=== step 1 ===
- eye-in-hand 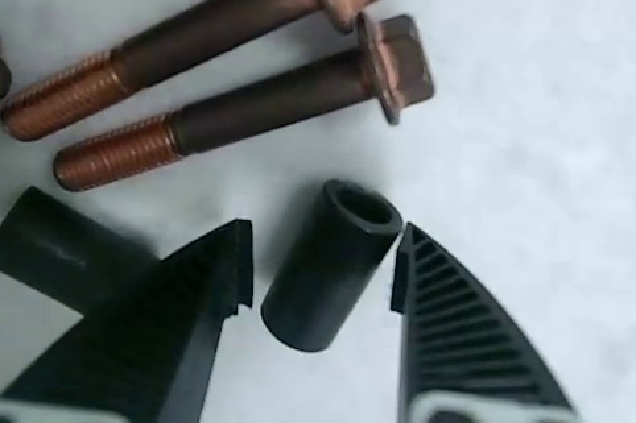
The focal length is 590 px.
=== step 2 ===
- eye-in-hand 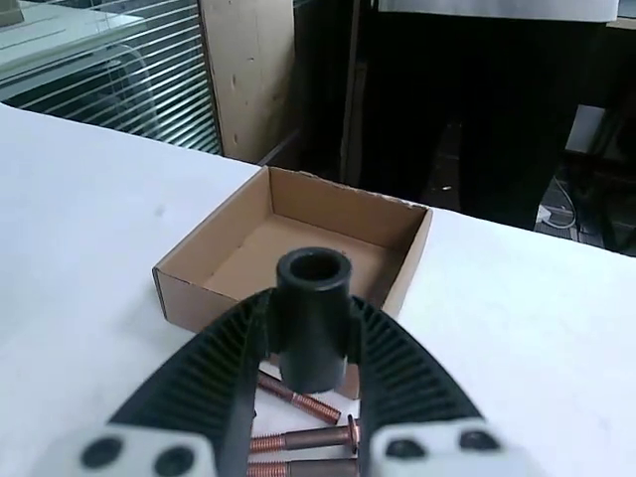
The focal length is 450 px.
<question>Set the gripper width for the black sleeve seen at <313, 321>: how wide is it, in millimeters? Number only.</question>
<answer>25</answer>
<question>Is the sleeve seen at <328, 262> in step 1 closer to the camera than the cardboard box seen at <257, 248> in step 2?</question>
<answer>yes</answer>
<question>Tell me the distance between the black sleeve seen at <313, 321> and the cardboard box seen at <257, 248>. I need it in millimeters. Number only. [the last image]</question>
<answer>271</answer>
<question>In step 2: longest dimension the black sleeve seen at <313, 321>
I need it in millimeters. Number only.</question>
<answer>45</answer>
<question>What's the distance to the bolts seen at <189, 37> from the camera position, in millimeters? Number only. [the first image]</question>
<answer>96</answer>
